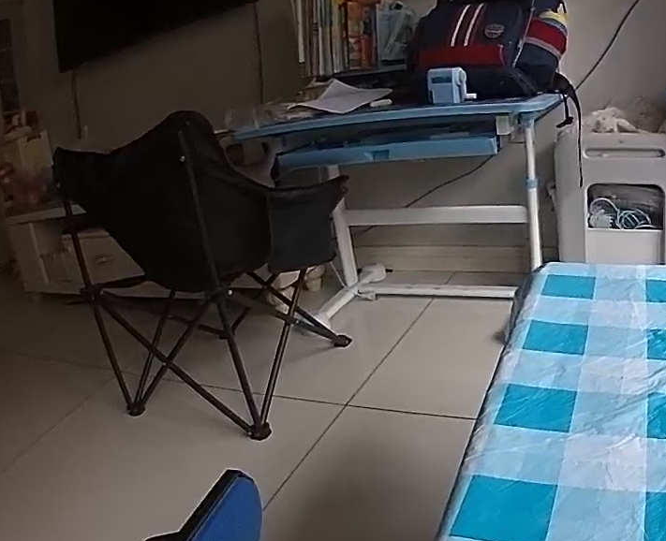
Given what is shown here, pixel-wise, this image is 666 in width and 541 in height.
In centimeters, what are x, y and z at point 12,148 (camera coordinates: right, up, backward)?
(-165.6, 61.9, -255.4)

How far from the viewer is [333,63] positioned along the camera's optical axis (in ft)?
5.285

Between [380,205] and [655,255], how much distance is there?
0.866m

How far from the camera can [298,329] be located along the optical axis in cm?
165.3

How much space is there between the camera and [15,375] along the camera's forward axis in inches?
70.62

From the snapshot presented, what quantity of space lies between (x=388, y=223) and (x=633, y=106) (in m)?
0.779

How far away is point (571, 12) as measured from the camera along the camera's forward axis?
1387 millimetres

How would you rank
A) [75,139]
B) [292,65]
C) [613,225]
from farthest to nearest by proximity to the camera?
[75,139]
[292,65]
[613,225]

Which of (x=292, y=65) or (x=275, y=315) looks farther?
(x=292, y=65)

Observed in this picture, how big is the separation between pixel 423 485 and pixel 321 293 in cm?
94.7

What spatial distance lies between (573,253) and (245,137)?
88.3cm

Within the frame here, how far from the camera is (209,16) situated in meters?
1.957

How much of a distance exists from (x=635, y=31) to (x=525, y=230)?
665 mm

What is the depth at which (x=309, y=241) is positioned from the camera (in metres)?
1.244

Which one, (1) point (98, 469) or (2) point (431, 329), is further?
(2) point (431, 329)

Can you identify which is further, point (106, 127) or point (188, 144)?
point (106, 127)

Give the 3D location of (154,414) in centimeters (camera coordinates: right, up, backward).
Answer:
(-45.9, -33.9, -136.4)

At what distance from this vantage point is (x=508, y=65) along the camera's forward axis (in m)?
1.117

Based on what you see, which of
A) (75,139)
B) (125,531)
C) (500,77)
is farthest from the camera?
(75,139)

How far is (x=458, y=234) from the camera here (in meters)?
1.765

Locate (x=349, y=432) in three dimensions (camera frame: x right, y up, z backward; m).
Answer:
(0.027, -0.328, -1.149)

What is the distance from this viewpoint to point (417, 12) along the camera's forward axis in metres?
1.581

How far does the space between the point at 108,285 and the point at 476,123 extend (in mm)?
931
